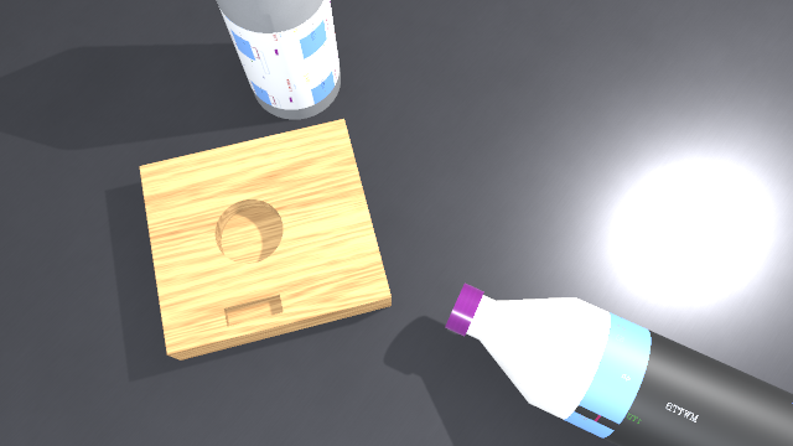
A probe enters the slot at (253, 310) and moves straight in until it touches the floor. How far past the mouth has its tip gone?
0.3 inches
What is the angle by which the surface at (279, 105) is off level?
89°
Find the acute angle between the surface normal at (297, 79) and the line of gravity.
90°
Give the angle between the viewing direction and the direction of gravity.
19°
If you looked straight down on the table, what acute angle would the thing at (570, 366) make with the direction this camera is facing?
65°
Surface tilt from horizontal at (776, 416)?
18°
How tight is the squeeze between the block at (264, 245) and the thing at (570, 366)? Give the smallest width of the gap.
1.5 inches
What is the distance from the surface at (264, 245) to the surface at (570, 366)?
8.3 inches
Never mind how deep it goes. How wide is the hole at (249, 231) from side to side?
1.7 inches
